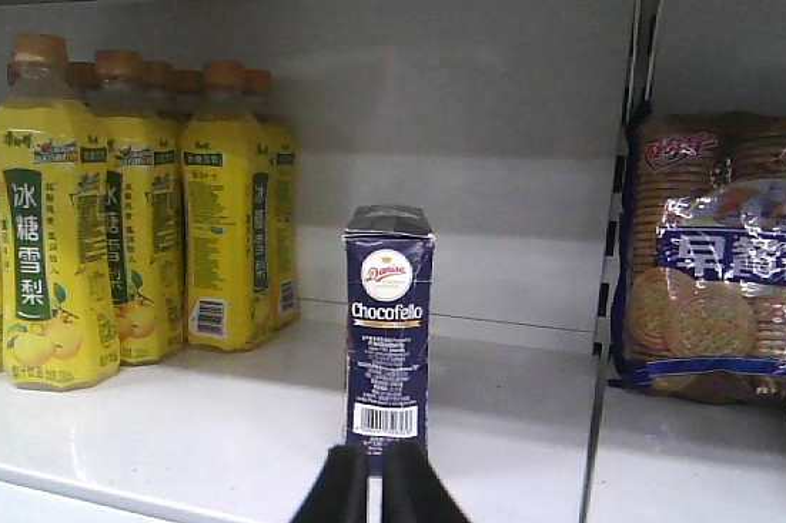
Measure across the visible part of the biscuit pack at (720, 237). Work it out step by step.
Real size ≈ 18.6 cm
Endpoints: (720, 116), (720, 402)
Size in the image = 402 - 116 = 286 px
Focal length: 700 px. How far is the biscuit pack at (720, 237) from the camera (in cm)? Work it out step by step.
Depth = focal length * real size / size in the image = 700 * 18.6 / 286 = 45.5 cm
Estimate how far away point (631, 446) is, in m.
0.386
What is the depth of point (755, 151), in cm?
44.3
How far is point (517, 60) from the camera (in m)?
0.548
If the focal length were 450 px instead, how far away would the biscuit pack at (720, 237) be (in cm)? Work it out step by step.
Depth = focal length * real size / size in the image = 450 * 18.6 / 286 = 29.3 cm
